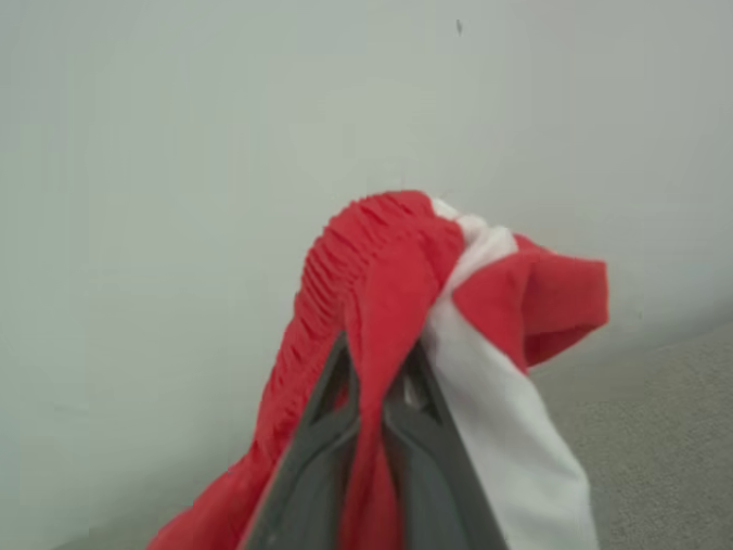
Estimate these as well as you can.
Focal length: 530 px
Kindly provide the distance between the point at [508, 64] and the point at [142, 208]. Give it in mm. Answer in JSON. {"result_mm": 272}
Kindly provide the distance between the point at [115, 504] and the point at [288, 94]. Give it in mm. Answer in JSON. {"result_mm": 381}
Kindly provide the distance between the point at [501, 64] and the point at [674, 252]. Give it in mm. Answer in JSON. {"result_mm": 260}
